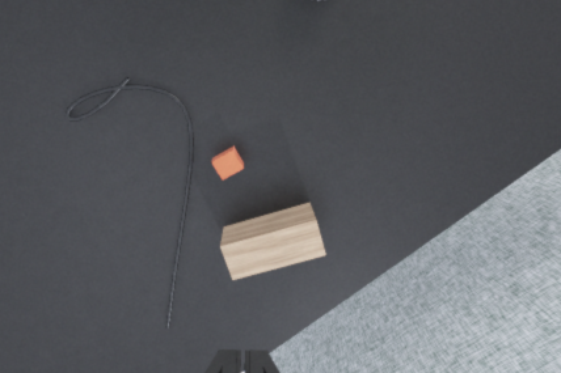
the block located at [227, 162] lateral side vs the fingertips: left
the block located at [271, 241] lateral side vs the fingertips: right
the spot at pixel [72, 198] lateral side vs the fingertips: left
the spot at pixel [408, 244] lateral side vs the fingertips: right
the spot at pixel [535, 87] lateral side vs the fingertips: right
